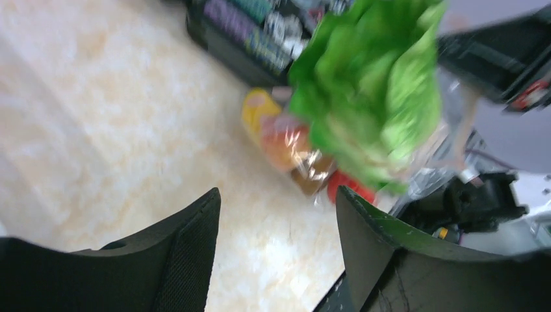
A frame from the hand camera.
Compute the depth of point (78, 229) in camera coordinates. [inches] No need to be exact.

About 11 in.

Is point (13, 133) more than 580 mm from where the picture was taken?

Nope.

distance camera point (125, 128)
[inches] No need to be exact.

About 13 in.

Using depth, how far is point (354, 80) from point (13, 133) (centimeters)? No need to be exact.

About 35 cm.

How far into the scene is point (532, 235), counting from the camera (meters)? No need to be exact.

About 0.65 m.

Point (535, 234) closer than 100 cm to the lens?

Yep.

